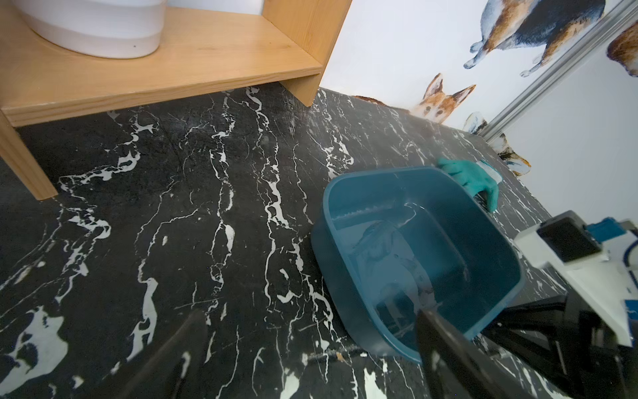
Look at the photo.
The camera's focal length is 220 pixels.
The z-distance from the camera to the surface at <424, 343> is 84mm.
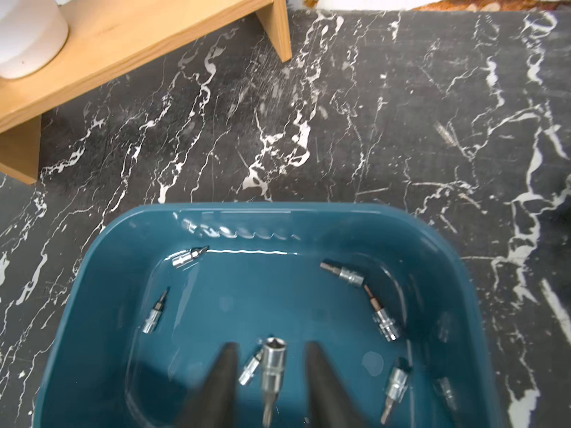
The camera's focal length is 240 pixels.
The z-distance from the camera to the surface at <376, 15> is 301mm.
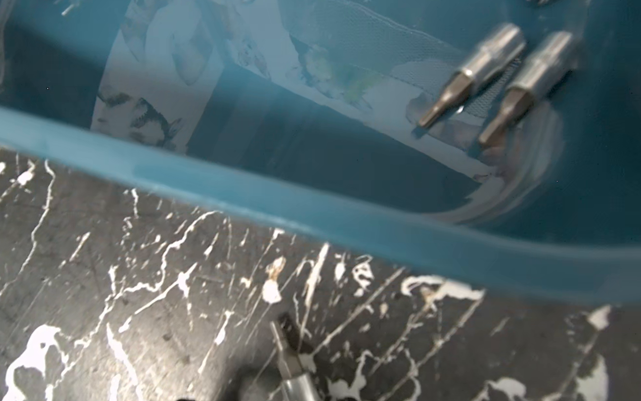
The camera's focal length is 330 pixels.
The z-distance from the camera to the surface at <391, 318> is 104mm.
